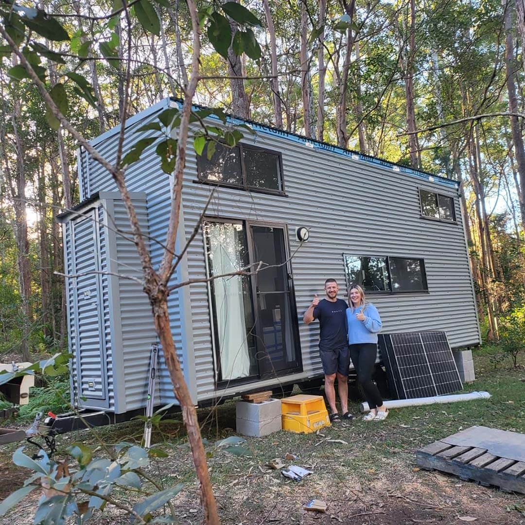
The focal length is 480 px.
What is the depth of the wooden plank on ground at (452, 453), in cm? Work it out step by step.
Opposite edges: (436, 456), (472, 448)
True size ≈ 28.9 cm
Size in the image = √((472 - 436)² + (456 - 448)²) = 37 px
Depth = focal length × true size / size in the image = 480 × 28.9 / 37 = 374.9 cm
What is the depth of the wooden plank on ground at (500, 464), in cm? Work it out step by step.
Opposite edges: (485, 468), (515, 462)
True size ≈ 21.6 cm
Size in the image = √((515 - 485)² + (468 - 462)²) = 31 px
Depth = focal length × true size / size in the image = 480 × 21.6 / 31 = 334.5 cm
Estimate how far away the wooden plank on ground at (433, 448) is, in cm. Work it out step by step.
Opposite edges: (419, 450), (451, 445)
True size ≈ 27.1 cm
Size in the image = √((451 - 419)² + (450 - 445)²) = 32 px
Depth = focal length × true size / size in the image = 480 × 27.1 / 32 = 406.5 cm
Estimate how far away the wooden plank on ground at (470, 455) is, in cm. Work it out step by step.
Opposite edges: (454, 460), (486, 450)
True size ≈ 25.8 cm
Size in the image = √((486 - 454)² + (460 - 450)²) = 34 px
Depth = focal length × true size / size in the image = 480 × 25.8 / 34 = 364.2 cm
